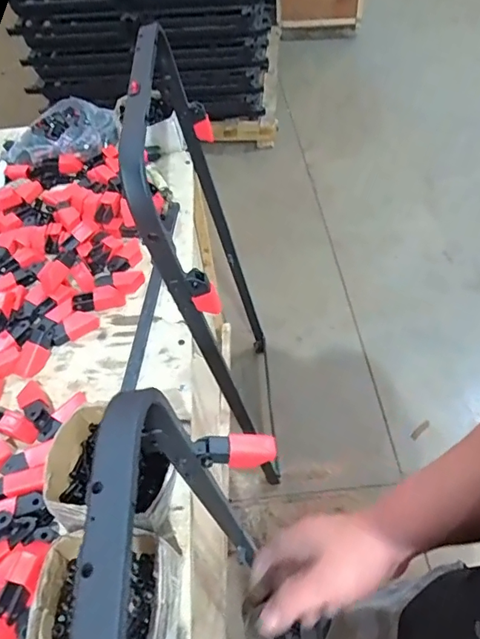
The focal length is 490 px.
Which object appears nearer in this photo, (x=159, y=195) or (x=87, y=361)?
(x=87, y=361)

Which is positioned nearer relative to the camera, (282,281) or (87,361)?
(87,361)

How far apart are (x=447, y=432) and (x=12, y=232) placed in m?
1.349

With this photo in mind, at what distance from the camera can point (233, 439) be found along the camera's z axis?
1.778 feet

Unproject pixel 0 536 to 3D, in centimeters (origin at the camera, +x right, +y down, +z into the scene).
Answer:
(-29.5, 26.8, 60.5)

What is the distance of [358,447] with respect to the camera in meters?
1.497

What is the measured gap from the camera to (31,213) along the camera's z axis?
3.498 ft

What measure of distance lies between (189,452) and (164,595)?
0.149m

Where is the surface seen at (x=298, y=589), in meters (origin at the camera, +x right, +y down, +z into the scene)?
(0.047, 0.220, 0.402)

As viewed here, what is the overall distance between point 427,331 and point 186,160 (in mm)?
1214

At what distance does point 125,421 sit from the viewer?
37.0 cm

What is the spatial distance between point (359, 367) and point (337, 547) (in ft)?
4.796

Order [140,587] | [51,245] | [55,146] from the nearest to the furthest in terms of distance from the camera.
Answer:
1. [140,587]
2. [51,245]
3. [55,146]

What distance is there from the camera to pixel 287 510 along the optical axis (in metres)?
1.378

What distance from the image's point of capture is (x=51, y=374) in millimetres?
803

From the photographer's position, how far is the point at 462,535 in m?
0.396

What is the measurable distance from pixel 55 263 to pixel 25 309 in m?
0.099

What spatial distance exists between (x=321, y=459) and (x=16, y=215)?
1.059 meters

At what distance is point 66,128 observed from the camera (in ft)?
4.190

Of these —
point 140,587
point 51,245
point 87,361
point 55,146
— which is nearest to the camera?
point 140,587

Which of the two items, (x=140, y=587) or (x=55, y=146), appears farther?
(x=55, y=146)

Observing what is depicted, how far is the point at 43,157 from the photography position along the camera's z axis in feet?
3.968

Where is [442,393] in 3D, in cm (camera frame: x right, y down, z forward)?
(68.3, 24.8, 165.2)
